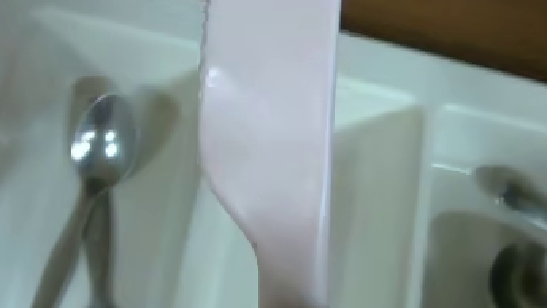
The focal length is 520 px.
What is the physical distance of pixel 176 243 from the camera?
9.17 inches

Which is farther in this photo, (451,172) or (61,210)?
(451,172)

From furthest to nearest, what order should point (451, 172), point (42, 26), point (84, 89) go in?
point (451, 172), point (84, 89), point (42, 26)

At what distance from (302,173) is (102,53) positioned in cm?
16.3

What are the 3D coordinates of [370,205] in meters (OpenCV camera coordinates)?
(0.042, 0.023, 0.223)

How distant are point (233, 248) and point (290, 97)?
6.36 inches

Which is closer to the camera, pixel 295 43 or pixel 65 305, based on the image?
pixel 295 43

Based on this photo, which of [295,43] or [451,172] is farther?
[451,172]

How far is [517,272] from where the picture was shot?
0.248 m

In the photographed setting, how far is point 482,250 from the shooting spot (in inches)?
9.93

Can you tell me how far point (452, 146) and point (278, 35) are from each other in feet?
0.620

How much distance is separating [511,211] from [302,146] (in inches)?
8.49

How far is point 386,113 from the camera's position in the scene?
8.82 inches

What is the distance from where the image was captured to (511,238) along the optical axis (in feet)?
0.842

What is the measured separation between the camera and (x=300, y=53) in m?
0.083

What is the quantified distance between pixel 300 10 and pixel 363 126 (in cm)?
15.4

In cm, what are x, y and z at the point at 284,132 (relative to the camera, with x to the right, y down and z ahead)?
(0.2, -0.3, 8.5)

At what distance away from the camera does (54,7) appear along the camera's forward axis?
21.1cm

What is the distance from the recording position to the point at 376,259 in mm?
209

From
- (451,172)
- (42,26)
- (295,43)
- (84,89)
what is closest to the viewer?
(295,43)

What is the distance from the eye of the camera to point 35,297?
22.0cm

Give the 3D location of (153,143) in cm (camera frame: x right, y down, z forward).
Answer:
(-5.5, -0.5, 24.1)

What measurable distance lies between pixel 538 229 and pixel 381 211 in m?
0.106
